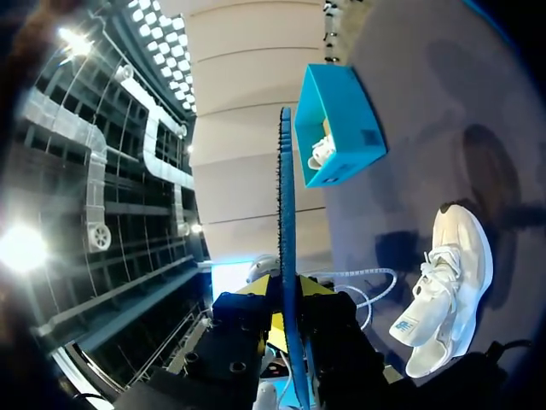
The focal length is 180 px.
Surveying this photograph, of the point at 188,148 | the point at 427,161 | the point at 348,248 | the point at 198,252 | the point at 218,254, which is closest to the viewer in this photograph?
the point at 427,161

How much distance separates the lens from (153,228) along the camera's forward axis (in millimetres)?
4669

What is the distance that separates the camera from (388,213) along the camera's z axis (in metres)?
0.41

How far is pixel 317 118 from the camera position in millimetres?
691

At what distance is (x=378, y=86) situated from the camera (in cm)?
31.8

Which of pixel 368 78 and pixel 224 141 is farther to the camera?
pixel 224 141

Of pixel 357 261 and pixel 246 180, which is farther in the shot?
pixel 246 180

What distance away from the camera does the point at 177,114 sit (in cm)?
513.2

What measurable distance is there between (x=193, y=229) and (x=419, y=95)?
23.930 ft

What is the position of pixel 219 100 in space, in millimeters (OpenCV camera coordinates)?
(-821, -1380, 1847)

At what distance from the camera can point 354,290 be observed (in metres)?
0.66

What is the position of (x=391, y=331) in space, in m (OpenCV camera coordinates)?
(0.138, 0.158, 0.163)

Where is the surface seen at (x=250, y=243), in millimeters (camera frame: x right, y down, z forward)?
(-400, 389, 2031)

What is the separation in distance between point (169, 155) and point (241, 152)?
17.073 feet

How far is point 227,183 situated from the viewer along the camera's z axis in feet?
6.08

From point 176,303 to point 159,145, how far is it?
5508 mm

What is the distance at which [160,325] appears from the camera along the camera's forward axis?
3846 millimetres

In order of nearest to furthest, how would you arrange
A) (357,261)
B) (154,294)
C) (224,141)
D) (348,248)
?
(357,261) → (348,248) → (224,141) → (154,294)

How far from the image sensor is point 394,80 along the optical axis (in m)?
0.26

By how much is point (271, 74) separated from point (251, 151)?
43.35 inches

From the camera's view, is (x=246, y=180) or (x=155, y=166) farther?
(x=155, y=166)

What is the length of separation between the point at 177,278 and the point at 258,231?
518.9 centimetres

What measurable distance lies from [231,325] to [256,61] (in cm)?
250.8
